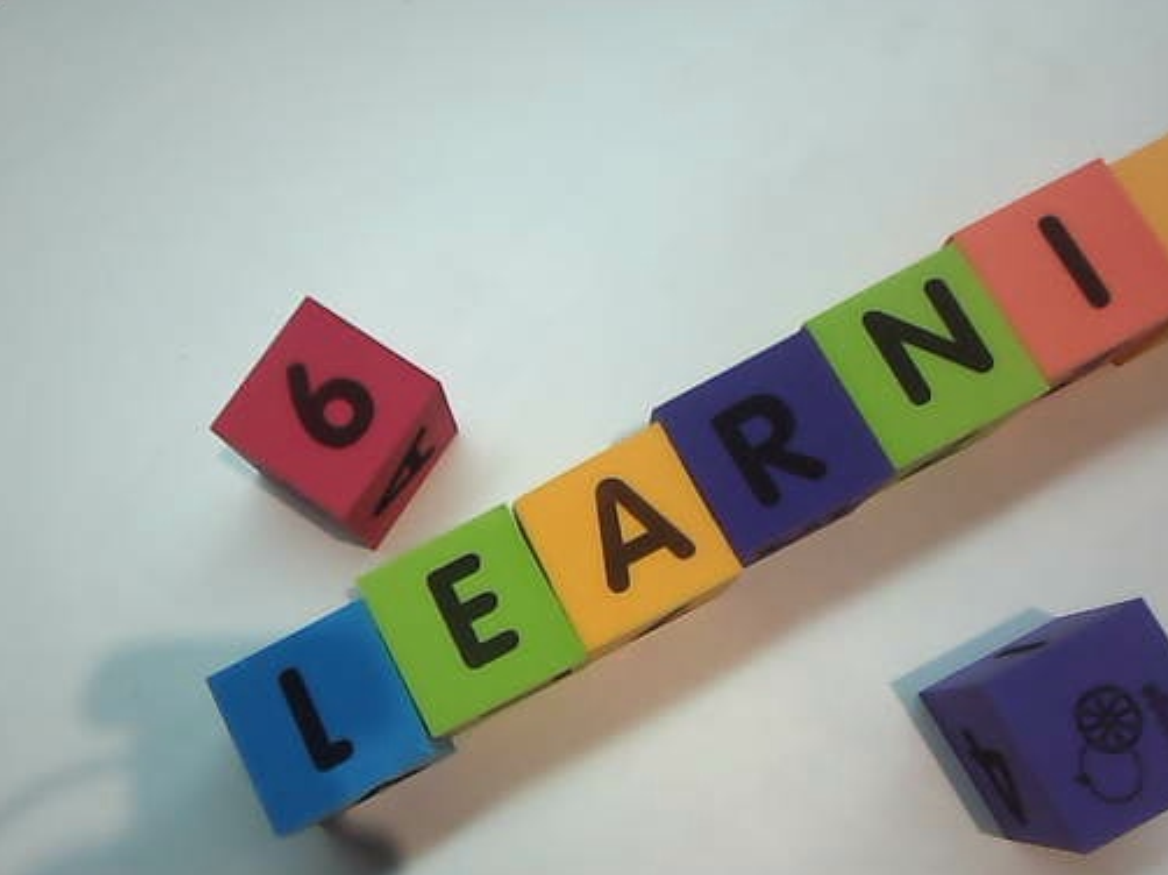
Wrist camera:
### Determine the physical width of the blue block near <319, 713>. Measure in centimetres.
about 5 centimetres

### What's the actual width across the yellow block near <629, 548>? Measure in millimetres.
about 47 millimetres

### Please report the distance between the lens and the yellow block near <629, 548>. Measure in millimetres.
about 298 millimetres

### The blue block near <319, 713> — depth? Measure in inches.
about 12 inches

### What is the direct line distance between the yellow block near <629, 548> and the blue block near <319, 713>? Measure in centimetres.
about 10 centimetres

